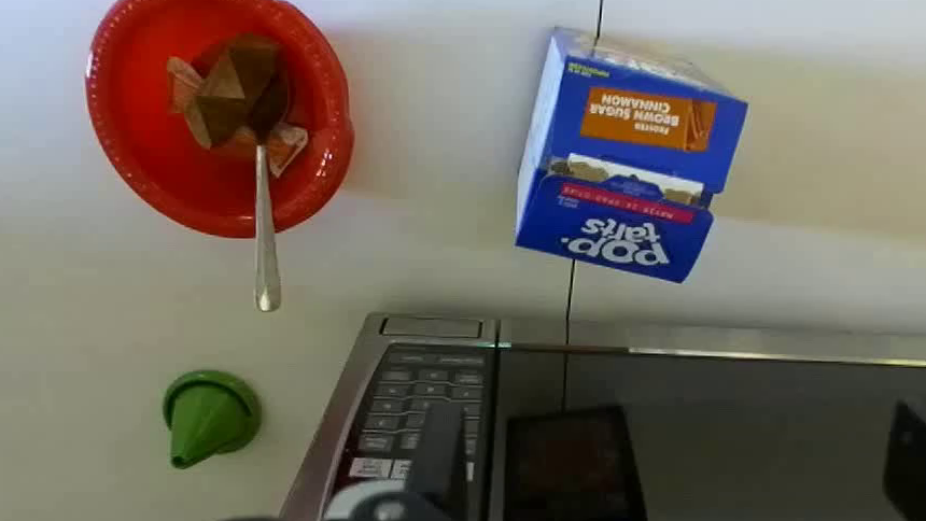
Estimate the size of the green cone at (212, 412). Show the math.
Actual span ≈ 6.2 cm
Opposite edges: (208, 370), (217, 454)
Apparent span = √((217 − 208)² + (454 − 370)²) = 84 px
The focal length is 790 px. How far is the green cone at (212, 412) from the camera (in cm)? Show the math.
Depth = focal length × actual span / apparent span = 790 × 6.2 / 84 = 58.3 cm
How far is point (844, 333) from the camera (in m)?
0.561
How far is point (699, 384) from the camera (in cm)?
49.9
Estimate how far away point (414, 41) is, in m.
0.487
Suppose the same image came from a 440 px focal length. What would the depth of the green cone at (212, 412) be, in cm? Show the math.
Depth = focal length × actual span / apparent span = 440 × 6.2 / 84 = 32.5 cm
